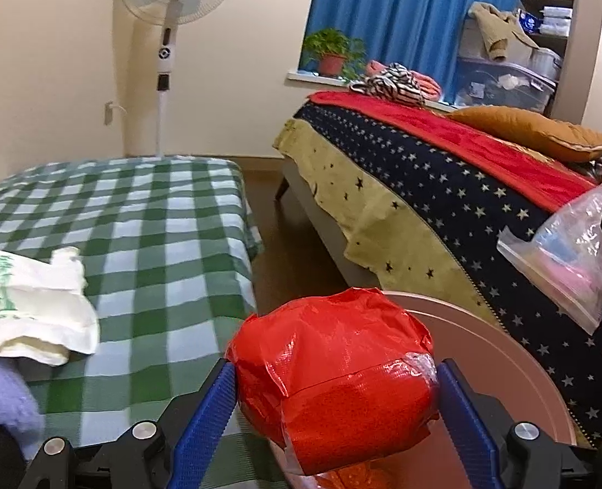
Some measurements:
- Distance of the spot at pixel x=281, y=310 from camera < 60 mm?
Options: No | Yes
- No
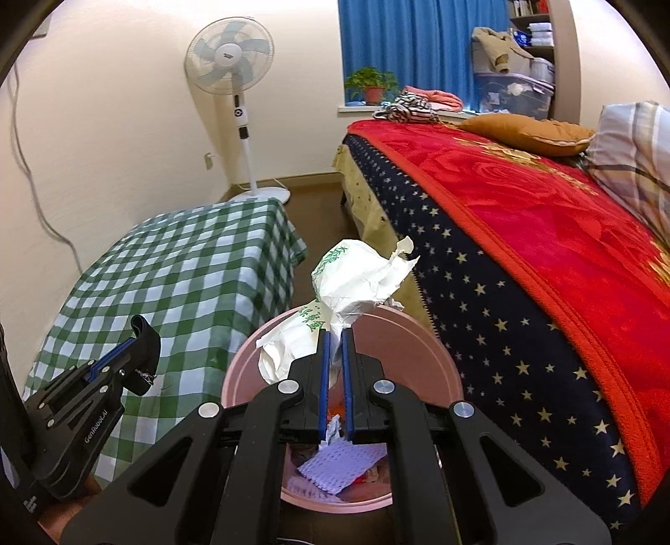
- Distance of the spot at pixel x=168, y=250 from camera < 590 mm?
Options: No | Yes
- Yes
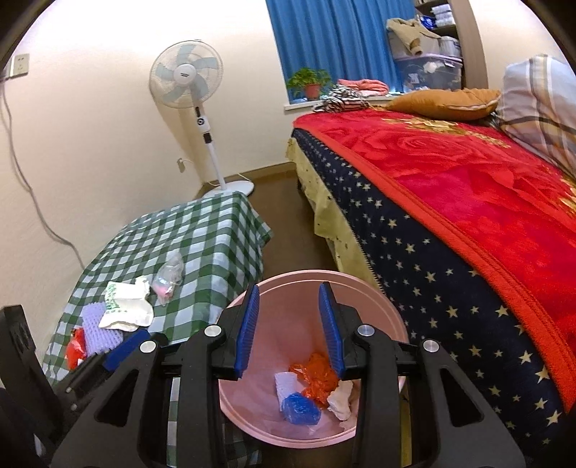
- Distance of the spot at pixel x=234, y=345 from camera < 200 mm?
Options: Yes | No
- Yes
